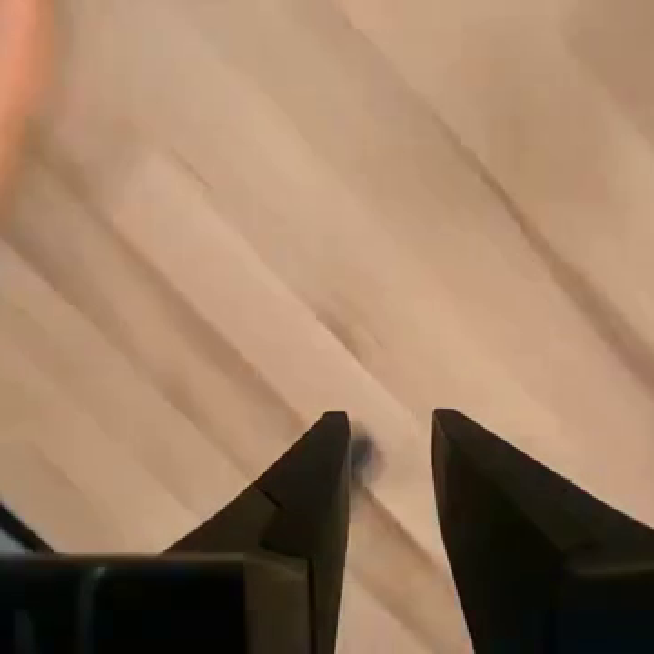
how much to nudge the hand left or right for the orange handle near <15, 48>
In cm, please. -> left: 14.9 cm
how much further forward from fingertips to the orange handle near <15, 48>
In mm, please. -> 178 mm
